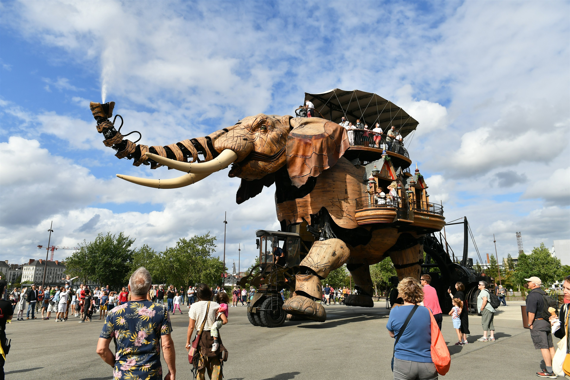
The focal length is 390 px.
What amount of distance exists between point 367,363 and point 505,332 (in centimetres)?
621

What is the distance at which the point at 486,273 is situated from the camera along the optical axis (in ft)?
147

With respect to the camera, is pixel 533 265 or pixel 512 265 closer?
pixel 533 265

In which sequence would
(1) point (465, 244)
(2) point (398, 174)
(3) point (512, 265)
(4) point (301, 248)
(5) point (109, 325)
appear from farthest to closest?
(3) point (512, 265) → (1) point (465, 244) → (2) point (398, 174) → (4) point (301, 248) → (5) point (109, 325)

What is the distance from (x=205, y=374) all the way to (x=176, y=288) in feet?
109

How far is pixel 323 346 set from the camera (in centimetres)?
802

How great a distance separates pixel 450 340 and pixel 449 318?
23.8 ft

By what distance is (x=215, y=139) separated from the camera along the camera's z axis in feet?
35.1

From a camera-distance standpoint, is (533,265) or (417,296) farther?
(533,265)

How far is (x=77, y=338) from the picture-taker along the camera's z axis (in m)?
9.89

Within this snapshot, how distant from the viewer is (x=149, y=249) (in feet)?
167

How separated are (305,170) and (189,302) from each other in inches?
569

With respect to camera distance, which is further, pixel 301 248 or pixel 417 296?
pixel 301 248

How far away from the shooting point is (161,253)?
3975 centimetres

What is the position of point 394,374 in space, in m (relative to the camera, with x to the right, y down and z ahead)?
(0.90, 1.52, 3.22)

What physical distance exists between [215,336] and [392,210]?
9080mm

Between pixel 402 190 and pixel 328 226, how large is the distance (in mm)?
3233

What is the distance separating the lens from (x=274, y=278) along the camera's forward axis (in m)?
11.5

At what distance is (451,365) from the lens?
6.29 meters

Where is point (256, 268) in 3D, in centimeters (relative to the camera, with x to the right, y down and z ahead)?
(-95, 261, 1292)

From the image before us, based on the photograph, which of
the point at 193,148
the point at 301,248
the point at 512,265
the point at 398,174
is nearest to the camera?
the point at 193,148

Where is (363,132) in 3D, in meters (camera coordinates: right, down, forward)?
(3.09, -2.28, 15.40)

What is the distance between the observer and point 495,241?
64688mm
